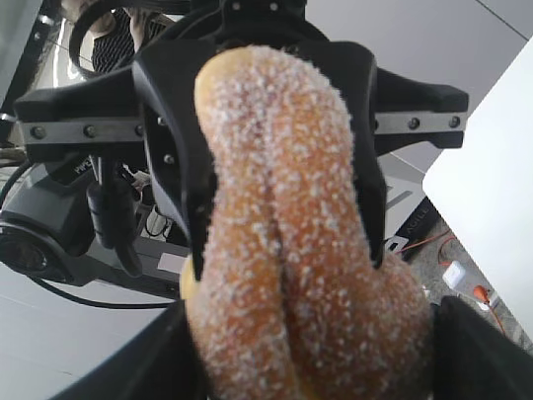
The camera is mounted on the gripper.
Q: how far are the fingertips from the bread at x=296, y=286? I estimate 1.6 in.
